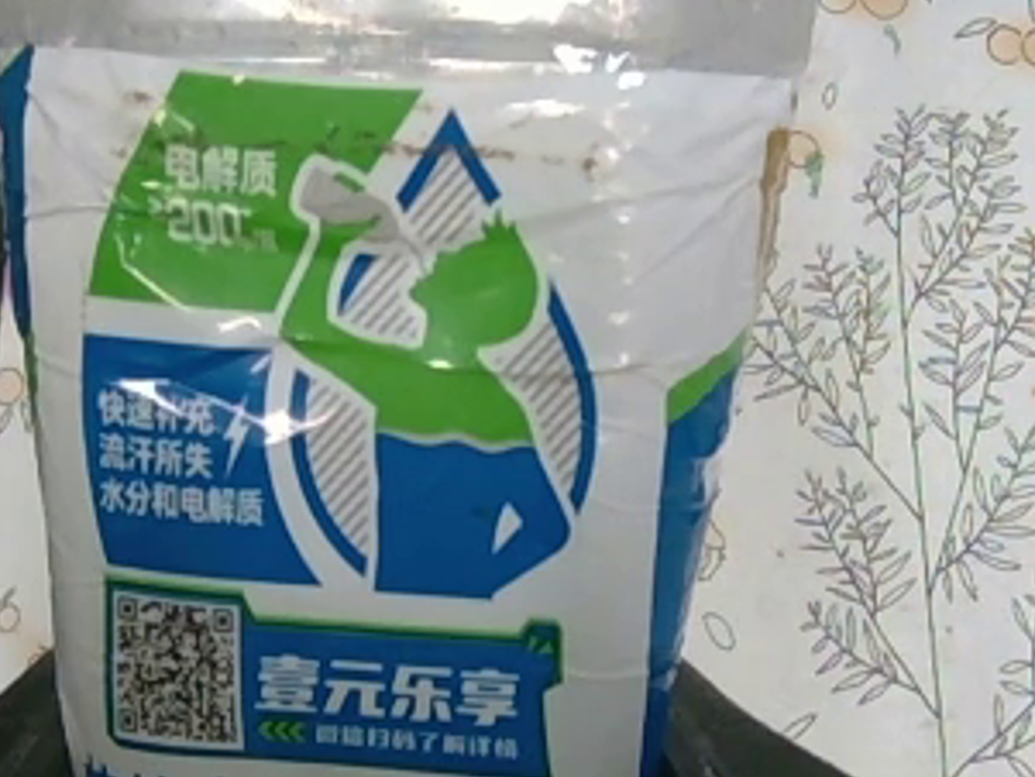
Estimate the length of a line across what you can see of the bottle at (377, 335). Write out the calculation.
True size ~ 4.9 cm
Endpoints: (25, 335), (744, 335)
Size in the image = 744 - 25 = 719 px
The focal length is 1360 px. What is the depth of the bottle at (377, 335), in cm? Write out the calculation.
Depth = focal length * true size / size in the image = 1360 * 4.9 / 719 = 9.3 cm
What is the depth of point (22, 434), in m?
0.301
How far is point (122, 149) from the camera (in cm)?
8.7
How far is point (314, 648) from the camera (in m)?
0.092
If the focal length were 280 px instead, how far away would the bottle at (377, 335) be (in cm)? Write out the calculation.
Depth = focal length * true size / size in the image = 280 * 4.9 / 719 = 1.9 cm
